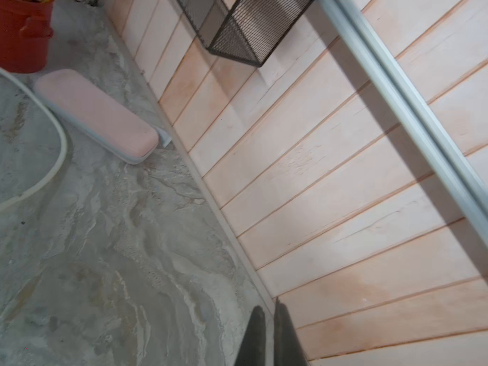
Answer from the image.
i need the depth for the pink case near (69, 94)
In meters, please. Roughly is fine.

About 0.36 m.

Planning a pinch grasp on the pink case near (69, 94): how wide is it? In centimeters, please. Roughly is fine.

About 7 cm.

